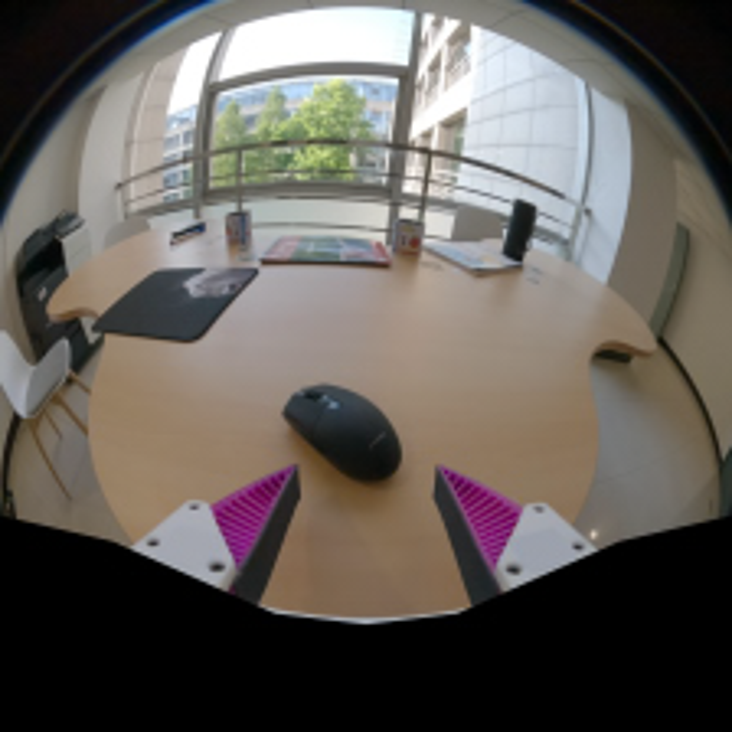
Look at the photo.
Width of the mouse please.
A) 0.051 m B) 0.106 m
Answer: A
